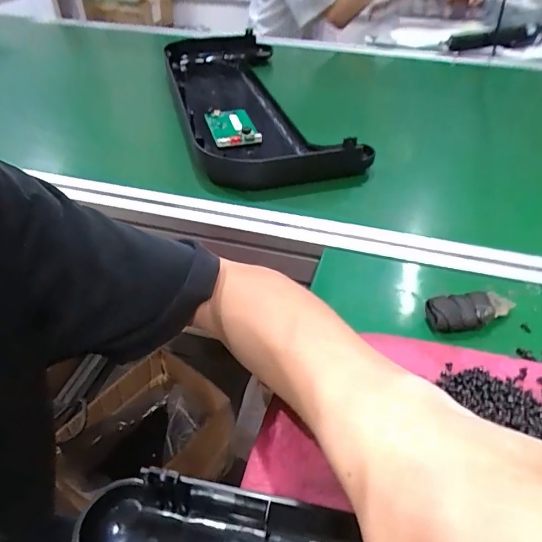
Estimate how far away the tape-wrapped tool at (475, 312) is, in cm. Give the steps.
Edge pixels: (425, 316), (515, 305)
Real size parallel to the image plane ≈ 7.3 cm
Size in the image = √((515 - 425)² + (316 - 305)²) = 91 px
Focal length ≈ 440 px
Distance from the camera = focal length × real size / size in the image = 440 × 7.3 / 91 = 35.3 cm
